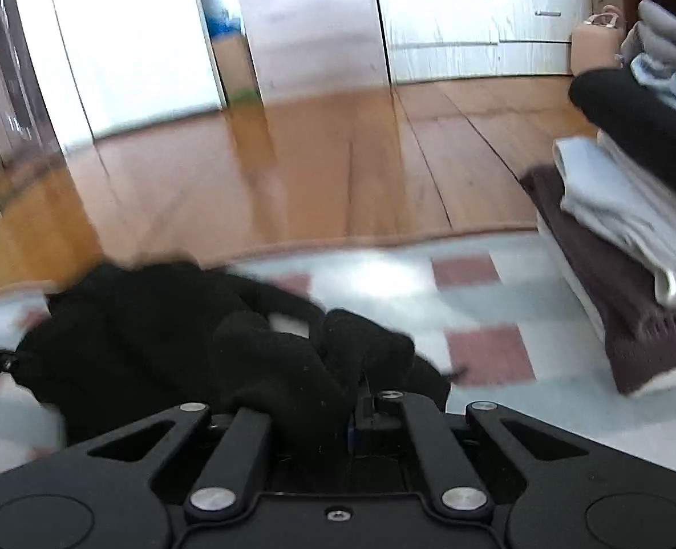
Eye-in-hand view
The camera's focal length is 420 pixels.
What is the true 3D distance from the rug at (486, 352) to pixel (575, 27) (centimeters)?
about 124.6 cm

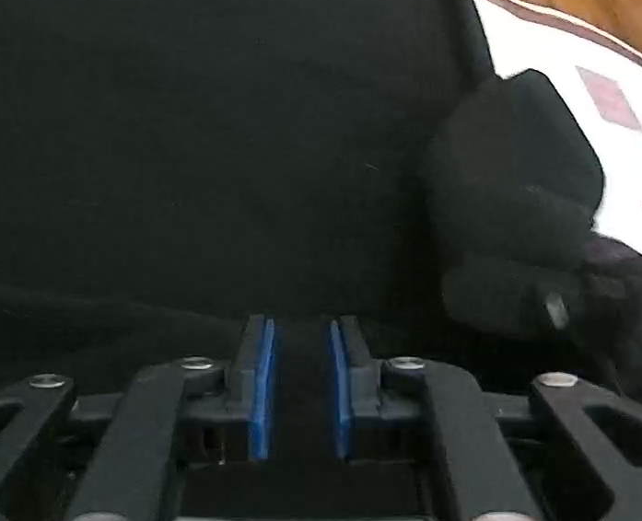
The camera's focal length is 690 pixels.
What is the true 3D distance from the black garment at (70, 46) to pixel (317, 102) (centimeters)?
about 10.6 cm

